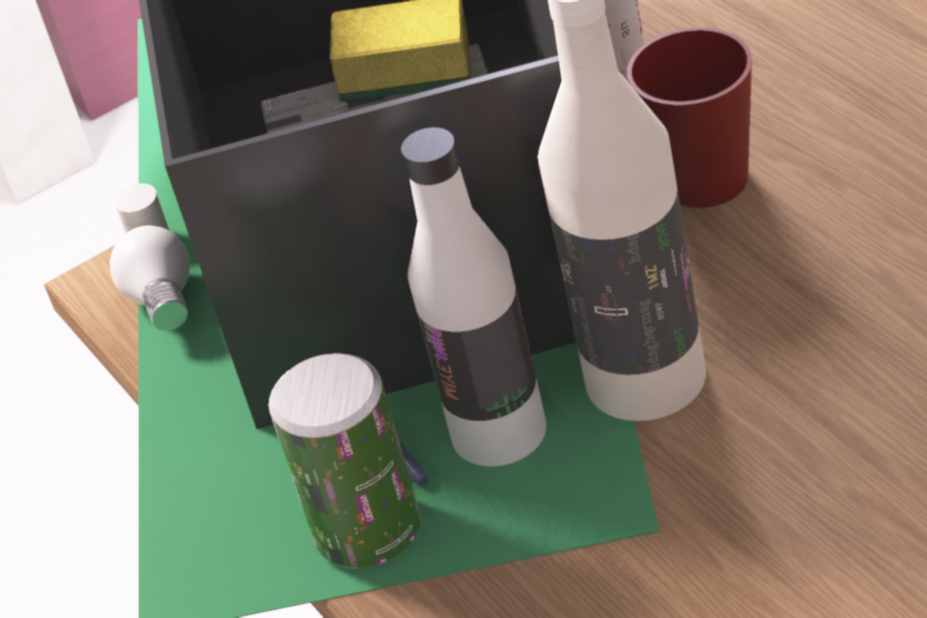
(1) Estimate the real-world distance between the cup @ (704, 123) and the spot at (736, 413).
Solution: Straight line: 0.20 m.
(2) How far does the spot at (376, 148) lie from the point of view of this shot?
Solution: Its depth is about 1.37 m.
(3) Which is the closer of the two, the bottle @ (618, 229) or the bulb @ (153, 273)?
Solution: The bottle sits closer.
